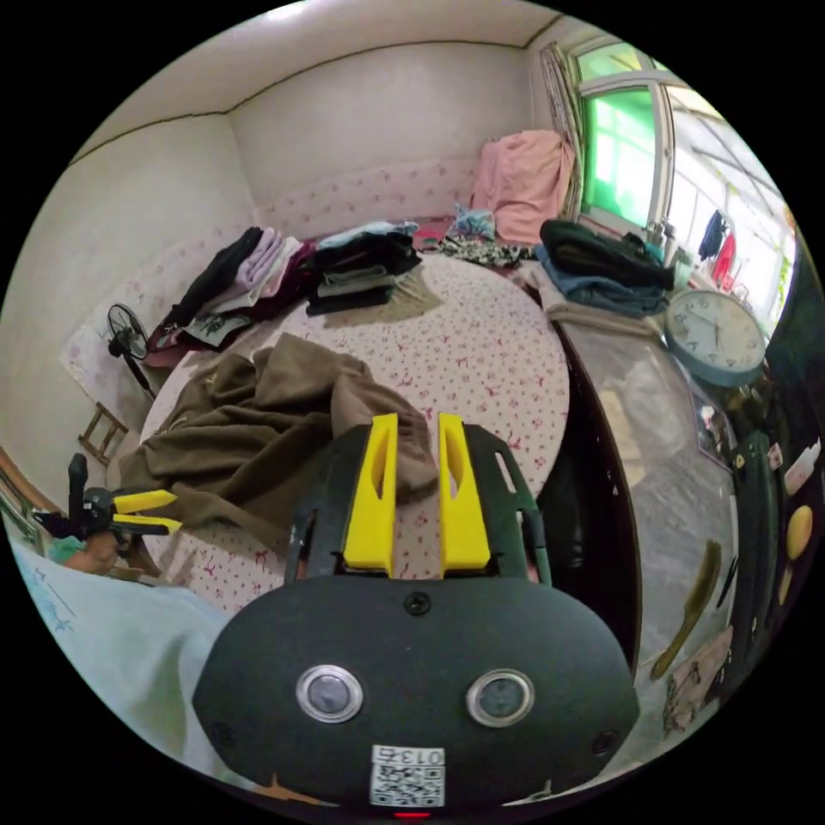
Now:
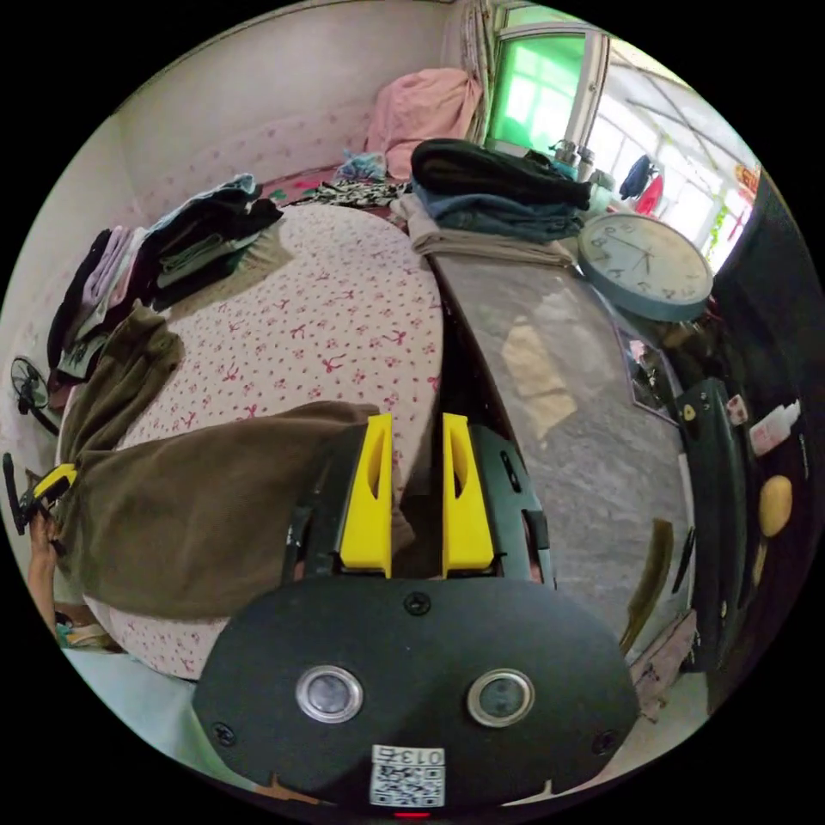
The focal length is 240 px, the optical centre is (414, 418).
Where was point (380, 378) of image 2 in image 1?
[529, 407]
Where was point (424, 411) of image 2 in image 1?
[558, 434]
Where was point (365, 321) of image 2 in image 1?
[514, 365]
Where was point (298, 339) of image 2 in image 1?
[463, 367]
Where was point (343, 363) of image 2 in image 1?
[500, 392]
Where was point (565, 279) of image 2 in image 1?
[654, 349]
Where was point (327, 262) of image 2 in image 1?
[475, 313]
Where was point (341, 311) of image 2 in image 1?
[495, 354]
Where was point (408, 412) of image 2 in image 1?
[549, 433]
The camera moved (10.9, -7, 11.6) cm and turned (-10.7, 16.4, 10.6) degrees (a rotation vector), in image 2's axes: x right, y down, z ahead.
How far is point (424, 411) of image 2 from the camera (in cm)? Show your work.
In image 1: (558, 434)
Lens distortion: too large to triangulate
Estimated depth ~ 27.5 cm
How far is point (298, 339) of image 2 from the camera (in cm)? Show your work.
In image 1: (463, 367)
Lens distortion: too large to triangulate
Estimated depth ~ 31.6 cm
